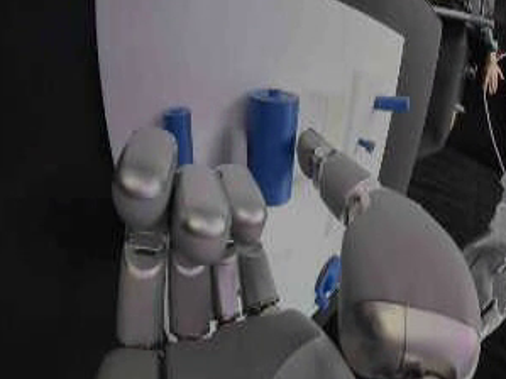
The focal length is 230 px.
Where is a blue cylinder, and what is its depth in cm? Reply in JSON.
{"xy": [271, 117], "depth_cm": 12.7}
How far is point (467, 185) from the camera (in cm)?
196.5
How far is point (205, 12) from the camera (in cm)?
10.5
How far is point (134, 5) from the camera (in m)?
0.080
